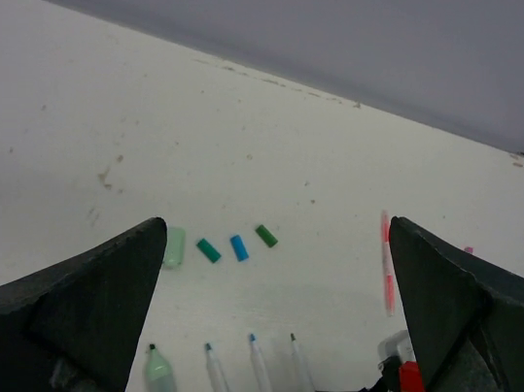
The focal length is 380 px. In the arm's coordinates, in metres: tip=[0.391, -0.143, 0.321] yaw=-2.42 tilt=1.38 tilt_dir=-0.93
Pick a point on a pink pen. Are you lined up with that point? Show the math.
Pink pen: at (391, 307)
Going straight down, the gripper lands at: (166, 320)
Gap right in the picture ≈ 0.288 m
Gap up in the picture ≈ 0.033 m
Picture right, in the arm's axes = (cos(yaw), sin(yaw)) = (cos(-2.42), sin(-2.42)) = (-0.751, -0.661)
Picture up, in the arm's axes = (-sin(yaw), cos(yaw)) = (0.661, -0.751)
Move = gap right × picture right + gap up × picture up = 0.288 × (-0.751, -0.661) + 0.033 × (0.661, -0.751) = (-0.194, -0.215) m
Goal = tip + move = (0.391, -0.143) + (-0.194, -0.215) = (0.197, -0.358) m
Length of the move = √((-0.194)² + (-0.215)²) = 0.290 m
Lined up (within 0.02 m)? 0.290 ≥ 0.02, so no
